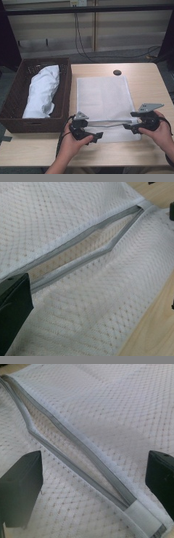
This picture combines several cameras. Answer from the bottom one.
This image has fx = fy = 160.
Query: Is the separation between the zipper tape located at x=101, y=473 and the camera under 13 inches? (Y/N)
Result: Y.
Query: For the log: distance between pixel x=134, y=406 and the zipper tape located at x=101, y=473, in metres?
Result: 0.098 metres.
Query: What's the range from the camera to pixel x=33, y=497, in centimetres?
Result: 8.2 centimetres.
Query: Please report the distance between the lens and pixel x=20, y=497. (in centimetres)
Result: 6.4 centimetres.
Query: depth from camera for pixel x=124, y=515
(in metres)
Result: 0.132 metres.
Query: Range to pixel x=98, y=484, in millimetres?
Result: 144 millimetres.
